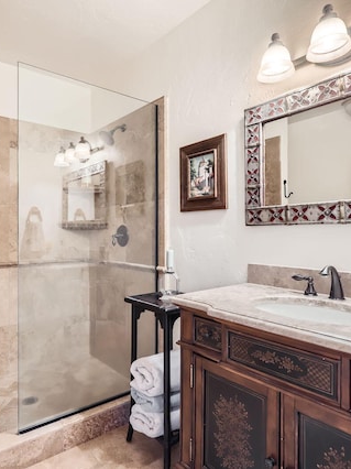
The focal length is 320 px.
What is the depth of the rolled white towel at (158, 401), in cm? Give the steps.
Endpoints: (132, 398), (180, 403)
Actual span ~ 25.7 cm
Span in the image = sqrt((180 - 132)**2 + (403 - 398)**2) = 48 px
Depth = focal length * actual span / span in the image = 320 * 25.7 / 48 = 171.3 cm
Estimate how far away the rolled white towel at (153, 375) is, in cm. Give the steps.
Endpoints: (130, 372), (180, 372)
Actual span ~ 26.6 cm
Span in the image = 180 - 130 = 50 px
Depth = focal length * actual span / span in the image = 320 * 26.6 / 50 = 170.2 cm
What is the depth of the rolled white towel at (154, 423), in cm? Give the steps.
Endpoints: (129, 418), (180, 424)
Actual span ~ 26.8 cm
Span in the image = sqrt((180 - 129)**2 + (424 - 418)**2) = 51 px
Depth = focal length * actual span / span in the image = 320 * 26.8 / 51 = 168.2 cm
